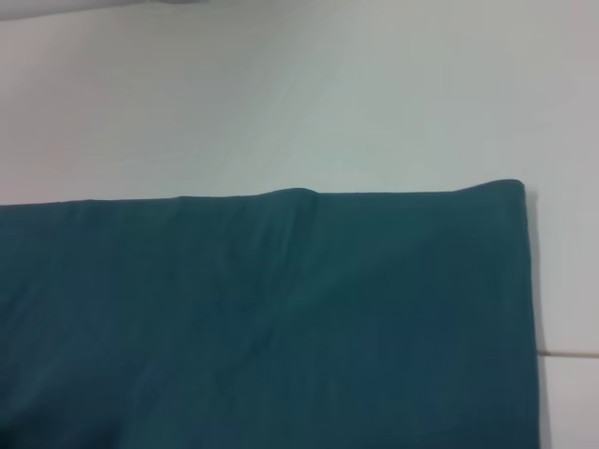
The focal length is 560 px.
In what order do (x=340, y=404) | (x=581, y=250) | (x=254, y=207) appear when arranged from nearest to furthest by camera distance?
(x=340, y=404), (x=581, y=250), (x=254, y=207)

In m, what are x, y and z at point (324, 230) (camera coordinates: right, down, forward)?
(0.014, 0.003, 0.411)

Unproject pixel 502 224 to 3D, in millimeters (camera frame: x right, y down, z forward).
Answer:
(131, -1, 379)

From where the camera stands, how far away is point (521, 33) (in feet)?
1.92

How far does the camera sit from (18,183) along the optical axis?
0.55 meters

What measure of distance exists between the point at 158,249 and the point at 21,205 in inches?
6.77

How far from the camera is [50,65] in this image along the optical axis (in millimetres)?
768

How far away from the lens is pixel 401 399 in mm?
301

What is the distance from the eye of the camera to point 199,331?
36.3cm

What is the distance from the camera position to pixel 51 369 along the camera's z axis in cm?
36.2

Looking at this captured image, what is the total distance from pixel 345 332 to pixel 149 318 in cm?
13.4

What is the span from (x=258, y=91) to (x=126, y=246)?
240mm

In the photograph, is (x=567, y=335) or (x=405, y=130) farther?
(x=405, y=130)

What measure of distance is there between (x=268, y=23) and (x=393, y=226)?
43.7 centimetres

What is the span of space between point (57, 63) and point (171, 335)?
555 millimetres

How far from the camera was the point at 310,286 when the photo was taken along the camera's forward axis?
0.37 metres

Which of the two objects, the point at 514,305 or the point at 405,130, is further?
the point at 405,130

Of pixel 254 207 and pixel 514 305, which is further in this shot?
pixel 254 207

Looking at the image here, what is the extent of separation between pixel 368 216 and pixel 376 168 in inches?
2.44

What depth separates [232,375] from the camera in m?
0.33

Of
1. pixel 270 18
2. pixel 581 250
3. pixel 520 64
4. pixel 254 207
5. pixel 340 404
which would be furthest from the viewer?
pixel 270 18

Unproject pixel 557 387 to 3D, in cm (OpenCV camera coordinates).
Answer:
(12.8, 8.2, 29.0)

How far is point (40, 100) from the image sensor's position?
0.69 metres
